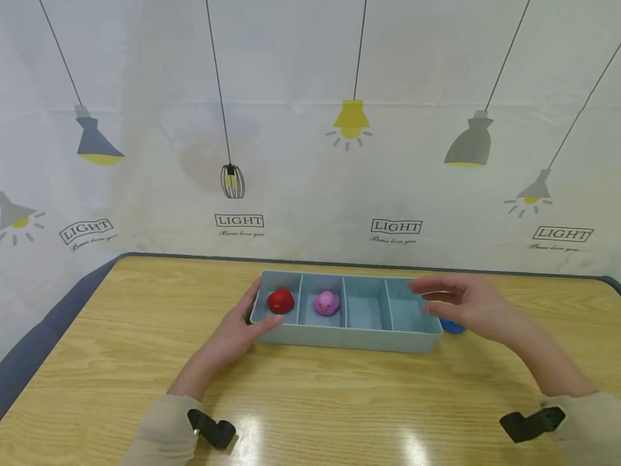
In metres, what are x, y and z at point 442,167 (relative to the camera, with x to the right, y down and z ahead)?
(0.211, -0.117, 0.531)

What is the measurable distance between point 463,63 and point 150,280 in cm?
65.2

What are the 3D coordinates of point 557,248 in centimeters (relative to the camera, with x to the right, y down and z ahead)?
(45.7, 3.3, 62.3)

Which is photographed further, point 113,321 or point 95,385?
point 113,321

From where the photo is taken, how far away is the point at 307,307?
59.1 cm

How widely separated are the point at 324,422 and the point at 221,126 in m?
0.493

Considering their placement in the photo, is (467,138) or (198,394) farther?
(467,138)

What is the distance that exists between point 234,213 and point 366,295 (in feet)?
0.973

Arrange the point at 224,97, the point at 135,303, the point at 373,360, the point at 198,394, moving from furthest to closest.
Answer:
the point at 135,303
the point at 373,360
the point at 224,97
the point at 198,394

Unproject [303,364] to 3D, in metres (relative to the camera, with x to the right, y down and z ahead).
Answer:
(-0.011, 0.228, 0.506)

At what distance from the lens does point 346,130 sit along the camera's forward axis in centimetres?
49.0

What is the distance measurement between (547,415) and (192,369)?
15.73 inches

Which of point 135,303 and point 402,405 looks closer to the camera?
point 402,405

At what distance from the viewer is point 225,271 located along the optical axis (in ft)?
2.131

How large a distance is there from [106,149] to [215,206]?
0.636ft

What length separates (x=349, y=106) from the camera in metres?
0.467

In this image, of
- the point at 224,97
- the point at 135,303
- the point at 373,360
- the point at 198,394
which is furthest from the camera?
the point at 135,303

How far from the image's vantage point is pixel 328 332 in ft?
1.692

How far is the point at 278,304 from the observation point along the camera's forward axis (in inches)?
21.79

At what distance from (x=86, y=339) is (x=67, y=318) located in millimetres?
70

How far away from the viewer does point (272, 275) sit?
1.912 ft

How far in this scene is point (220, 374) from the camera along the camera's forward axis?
491 millimetres

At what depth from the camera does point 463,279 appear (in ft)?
1.374
